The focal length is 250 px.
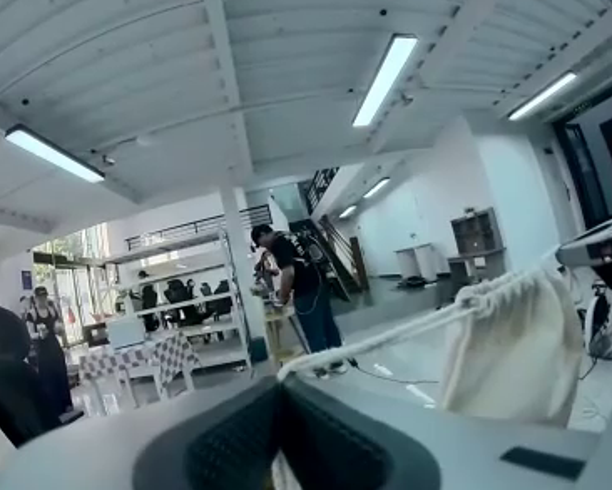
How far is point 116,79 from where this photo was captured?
4.798 ft

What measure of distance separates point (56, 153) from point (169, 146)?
1310 millimetres

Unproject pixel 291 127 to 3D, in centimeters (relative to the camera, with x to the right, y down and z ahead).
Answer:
(-16.0, -150.0, 306.7)

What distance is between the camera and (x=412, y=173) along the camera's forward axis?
4.93 meters

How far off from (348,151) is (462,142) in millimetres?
1824

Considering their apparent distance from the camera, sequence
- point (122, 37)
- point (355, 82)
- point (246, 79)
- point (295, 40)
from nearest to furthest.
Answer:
point (122, 37) < point (295, 40) < point (246, 79) < point (355, 82)

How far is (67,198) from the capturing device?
2.67m

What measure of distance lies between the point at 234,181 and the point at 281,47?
7.275 feet

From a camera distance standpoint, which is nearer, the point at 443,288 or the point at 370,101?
the point at 370,101

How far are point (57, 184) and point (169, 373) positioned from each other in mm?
2806

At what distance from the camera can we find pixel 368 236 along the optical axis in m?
6.61

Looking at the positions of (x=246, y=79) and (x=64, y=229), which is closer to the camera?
(x=246, y=79)

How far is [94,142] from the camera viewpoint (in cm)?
202.6

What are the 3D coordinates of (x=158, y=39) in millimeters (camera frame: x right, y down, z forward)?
(-997, -1479, 1314)

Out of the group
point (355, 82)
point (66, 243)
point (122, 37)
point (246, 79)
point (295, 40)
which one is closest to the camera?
point (122, 37)

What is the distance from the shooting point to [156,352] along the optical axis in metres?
1.71

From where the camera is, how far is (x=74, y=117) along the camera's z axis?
1.58m

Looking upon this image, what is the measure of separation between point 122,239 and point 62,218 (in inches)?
54.26

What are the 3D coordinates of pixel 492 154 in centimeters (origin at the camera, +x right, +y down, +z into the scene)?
(286.1, -137.4, 335.2)

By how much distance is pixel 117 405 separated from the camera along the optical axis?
6.934 feet

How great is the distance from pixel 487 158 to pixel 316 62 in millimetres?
2925

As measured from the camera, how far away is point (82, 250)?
3.90m

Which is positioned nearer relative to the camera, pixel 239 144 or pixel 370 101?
pixel 370 101
